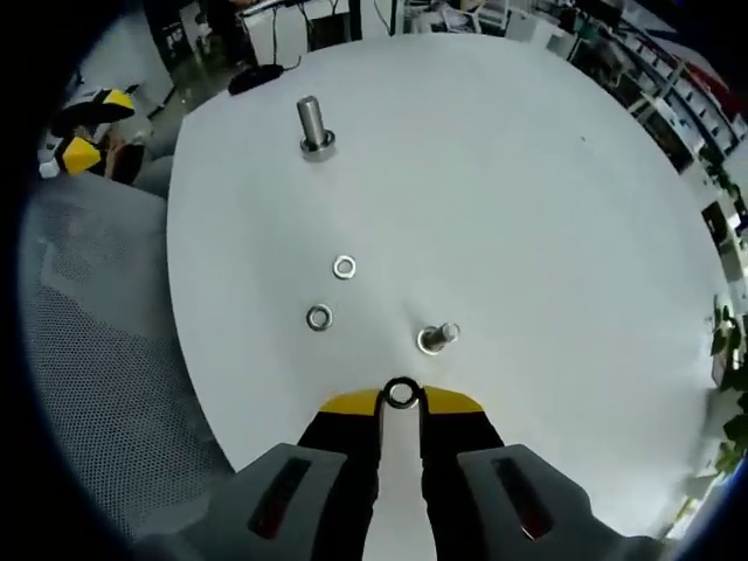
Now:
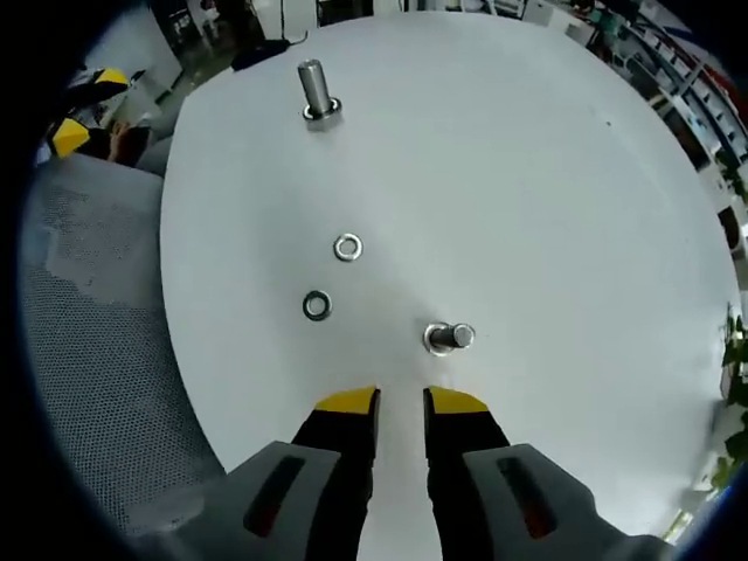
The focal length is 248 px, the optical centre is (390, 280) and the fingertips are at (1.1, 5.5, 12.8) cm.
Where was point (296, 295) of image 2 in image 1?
[299, 309]
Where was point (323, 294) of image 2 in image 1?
[324, 308]
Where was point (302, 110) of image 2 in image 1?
[298, 141]
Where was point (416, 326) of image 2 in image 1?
[410, 331]
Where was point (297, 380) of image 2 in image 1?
[300, 387]
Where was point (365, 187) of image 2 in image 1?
[357, 213]
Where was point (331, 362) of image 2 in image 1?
[332, 367]
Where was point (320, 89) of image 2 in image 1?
[317, 123]
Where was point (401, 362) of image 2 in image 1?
[397, 365]
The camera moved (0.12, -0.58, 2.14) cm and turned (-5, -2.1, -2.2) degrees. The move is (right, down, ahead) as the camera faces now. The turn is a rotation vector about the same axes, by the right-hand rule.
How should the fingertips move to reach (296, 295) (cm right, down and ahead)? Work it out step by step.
In image 1: (299, 309)
Lens distortion: small
Without the rotation = (299, 309) rotated by (5, 2.1, 2.2) degrees = (309, 284)
Disparity in x = 309 - 296 = 13 px
Pixels from centre = 309 - 390 = -81 px
Depth = (focal length · move right - pixels from centre · move ahead) / disparity = (248 · 0.12 - (-81) · 2.14) / 13 = (29.76 - (-173.34)) / 13 = 203.1 / 13 = 15.6 cm
Right of the camera ≈ -6.3 cm
Down from the camera ≈ 1.0 cm
From the fingertips = (right, down, depth) - fingertips = (-6.3, 1.0, 15.6) - (1.1, 5.5, 12.8) = (-7.4, -4.5, 2.8) cm
Would closing now pinch that exact spot? no
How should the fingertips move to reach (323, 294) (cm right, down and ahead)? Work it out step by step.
In image 1: (324, 308)
Lens distortion: small
Without the rotation = (324, 308) rotated by (5, 2.1, 2.2) degrees = (333, 284)
Disparity in x = 333 - 323 = 10 px
Pixels from centre = 333 - 390 = -57 px
Depth = (focal length · move right - pixels from centre · move ahead) / disparity = (248 · 0.12 - (-57) · 2.14) / 10 = (29.76 - (-121.98)) / 10 = 151.74 / 10 = 15.2 cm
Right of the camera = (x - centre x) · depth / focal length = (323 - 390) · 15.2 / 248 = -4.1 cm
Down from the camera = (y - centre y) · depth / focal length = (294 - 280) · 15.2 / 248 = 0.9 cm
From the fingertips = (right, down, depth) - fingertips = (-4.1, 0.9, 15.2) - (1.1, 5.5, 12.8) = (-5.2, -4.6, 2.4) cm
Would closing now pinch that exact spot? no
